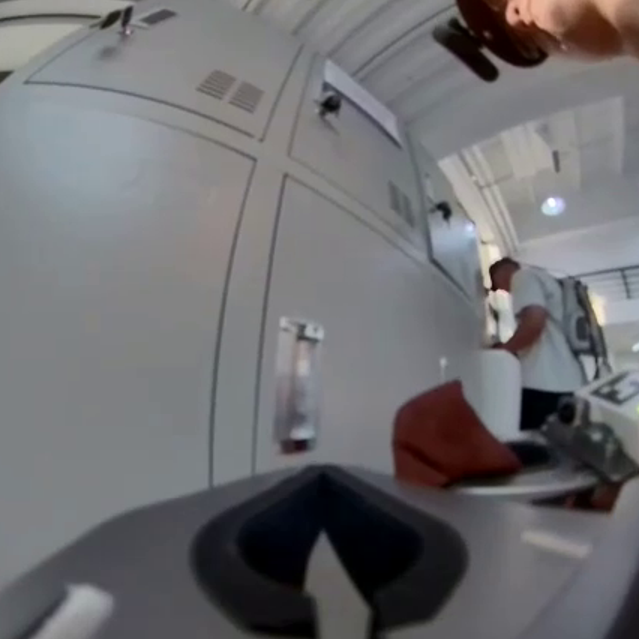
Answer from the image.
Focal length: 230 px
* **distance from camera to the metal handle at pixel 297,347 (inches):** 7.2
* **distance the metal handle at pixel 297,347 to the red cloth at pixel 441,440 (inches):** 4.9
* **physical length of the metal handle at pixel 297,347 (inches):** 4.3
